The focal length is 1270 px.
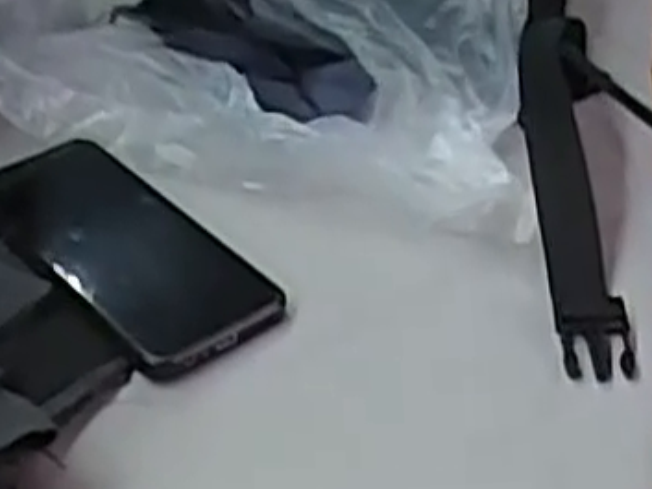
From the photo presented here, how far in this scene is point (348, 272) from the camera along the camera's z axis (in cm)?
59.1

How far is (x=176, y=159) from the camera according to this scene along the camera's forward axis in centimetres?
63.7

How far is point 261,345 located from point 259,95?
0.497ft

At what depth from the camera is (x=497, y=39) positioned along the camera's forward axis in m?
0.652

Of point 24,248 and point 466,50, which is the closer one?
point 24,248

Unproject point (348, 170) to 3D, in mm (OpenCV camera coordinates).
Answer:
(10, -35, 609)

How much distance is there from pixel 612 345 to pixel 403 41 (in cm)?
20.3

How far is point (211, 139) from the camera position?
0.636 metres

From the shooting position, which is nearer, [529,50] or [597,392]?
[597,392]

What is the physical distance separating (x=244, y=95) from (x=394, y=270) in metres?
0.121

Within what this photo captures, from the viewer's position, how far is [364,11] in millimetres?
667

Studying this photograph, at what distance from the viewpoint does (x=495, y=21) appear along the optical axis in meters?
0.649

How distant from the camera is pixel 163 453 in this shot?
1.652 ft

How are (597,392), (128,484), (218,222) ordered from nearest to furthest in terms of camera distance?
1. (128,484)
2. (597,392)
3. (218,222)

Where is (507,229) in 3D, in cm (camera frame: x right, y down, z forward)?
(8.4, -0.7, 60.3)

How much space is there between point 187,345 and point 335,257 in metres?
0.095

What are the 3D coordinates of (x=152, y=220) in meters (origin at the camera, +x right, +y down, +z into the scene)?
(-0.082, -0.011, 0.597)

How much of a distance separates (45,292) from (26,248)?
3.2 cm

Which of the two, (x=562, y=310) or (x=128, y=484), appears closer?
(x=128, y=484)

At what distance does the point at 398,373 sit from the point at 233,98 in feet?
0.569

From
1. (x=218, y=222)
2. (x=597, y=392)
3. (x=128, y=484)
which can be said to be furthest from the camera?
(x=218, y=222)

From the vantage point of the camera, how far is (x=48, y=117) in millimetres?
639

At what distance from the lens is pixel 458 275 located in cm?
59.5
